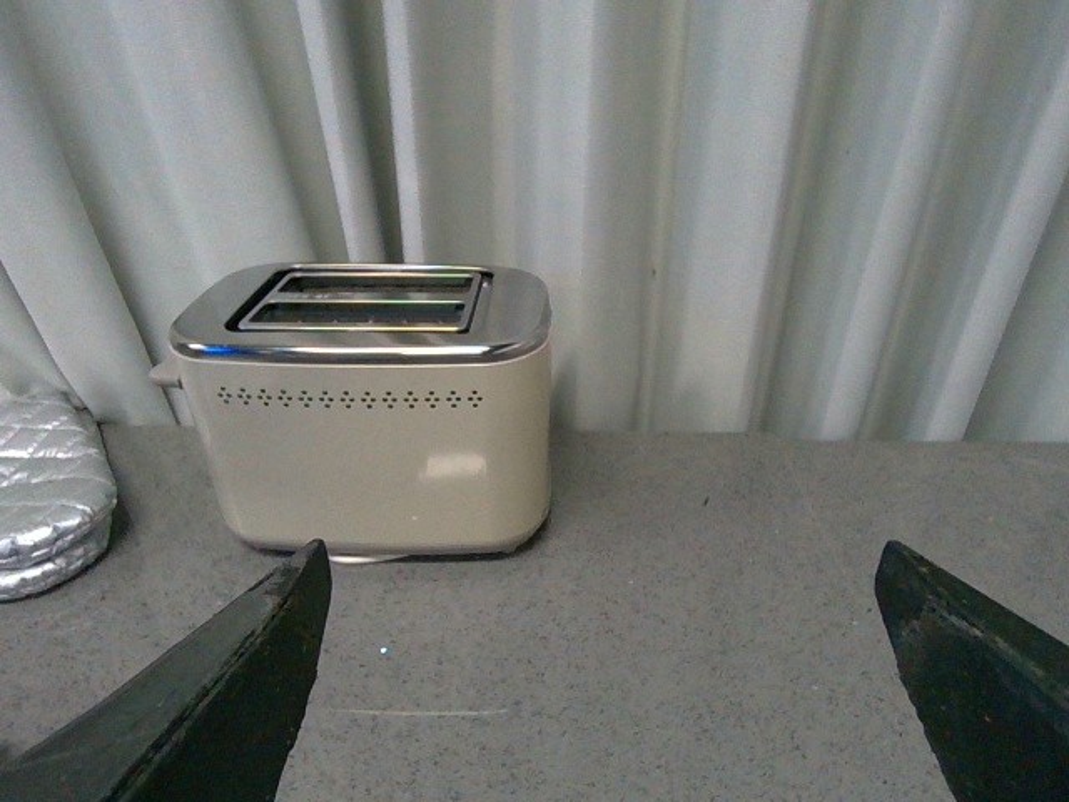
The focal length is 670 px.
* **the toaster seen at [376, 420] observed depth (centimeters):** 42.5
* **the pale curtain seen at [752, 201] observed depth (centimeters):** 54.8
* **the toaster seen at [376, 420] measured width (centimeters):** 23.8
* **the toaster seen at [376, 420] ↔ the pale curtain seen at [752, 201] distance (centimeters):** 35.5
